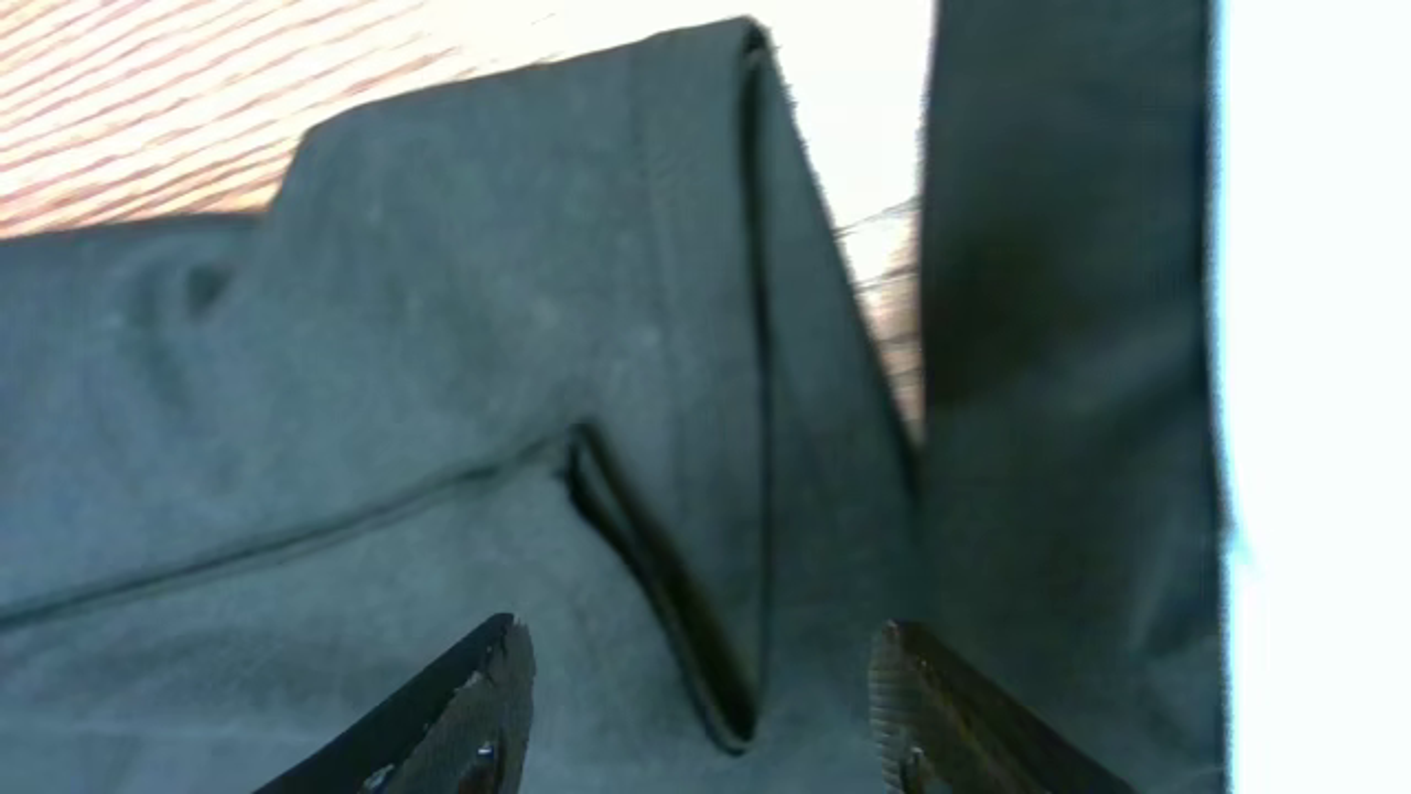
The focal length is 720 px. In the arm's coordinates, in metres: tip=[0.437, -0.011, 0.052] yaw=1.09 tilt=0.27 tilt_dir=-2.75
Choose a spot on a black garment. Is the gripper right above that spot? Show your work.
Black garment: at (468, 389)
Spot straight below the gripper: (756, 494)
Offset right in the image: about -0.065 m
Offset up in the image: about 0.019 m
Image right, in the arm's axes = (cos(yaw), sin(yaw)) = (cos(1.09), sin(1.09)) = (0.462, 0.887)
Image up, in the arm's axes = (-sin(yaw), cos(yaw)) = (-0.887, 0.462)
Move = offset right * image right + offset up * image up = -0.065 * (0.462, 0.887) + 0.019 * (-0.887, 0.462) = (-0.047, -0.049) m
New position = tip + move = (0.437, -0.011) + (-0.047, -0.049) = (0.390, -0.060) m
Distance to move = sqrt((-0.047)^2 + (-0.049)^2) = 0.068 m
Lined up (within 0.02 m)? 0.068 >= 0.02, so no
